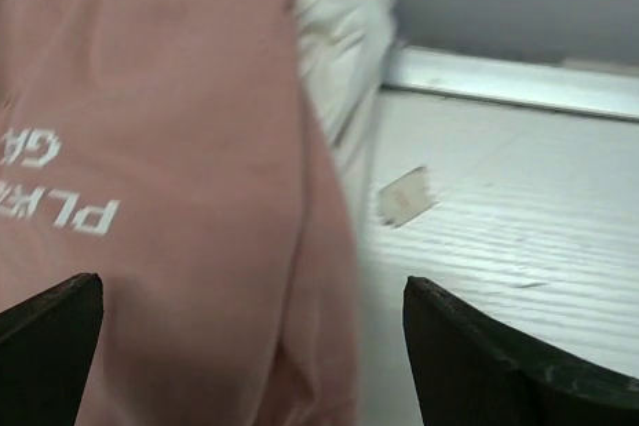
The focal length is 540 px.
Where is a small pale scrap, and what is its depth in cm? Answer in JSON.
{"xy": [404, 195], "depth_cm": 26.7}
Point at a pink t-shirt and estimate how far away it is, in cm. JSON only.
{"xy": [114, 126], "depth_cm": 18.8}
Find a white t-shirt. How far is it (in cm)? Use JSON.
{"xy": [346, 15], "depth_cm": 21.0}
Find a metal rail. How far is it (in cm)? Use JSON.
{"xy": [555, 84], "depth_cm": 26.4}
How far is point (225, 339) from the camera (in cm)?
17.2
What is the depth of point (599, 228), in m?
0.24
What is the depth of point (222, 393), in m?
0.17
